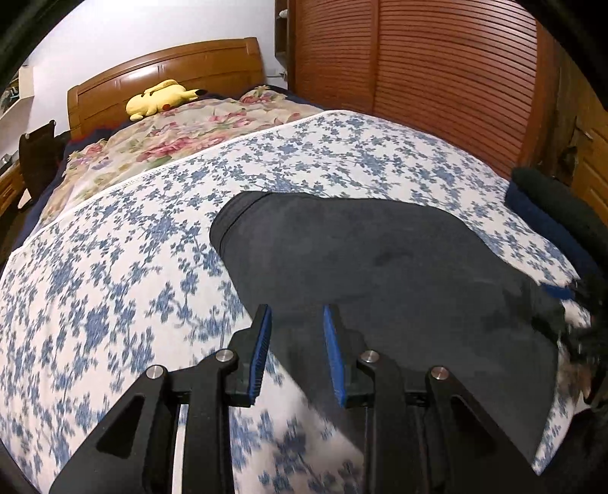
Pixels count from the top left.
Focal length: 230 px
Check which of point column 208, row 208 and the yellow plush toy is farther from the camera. The yellow plush toy.
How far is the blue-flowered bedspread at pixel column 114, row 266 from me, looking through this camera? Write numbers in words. Twenty-seven centimetres.
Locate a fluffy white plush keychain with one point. Can't see any fluffy white plush keychain.
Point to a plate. Plate not visible.
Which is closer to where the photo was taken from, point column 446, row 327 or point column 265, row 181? Point column 446, row 327.
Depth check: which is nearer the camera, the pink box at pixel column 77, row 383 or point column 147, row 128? Not in view.
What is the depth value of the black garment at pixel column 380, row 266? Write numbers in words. Sixteen centimetres.
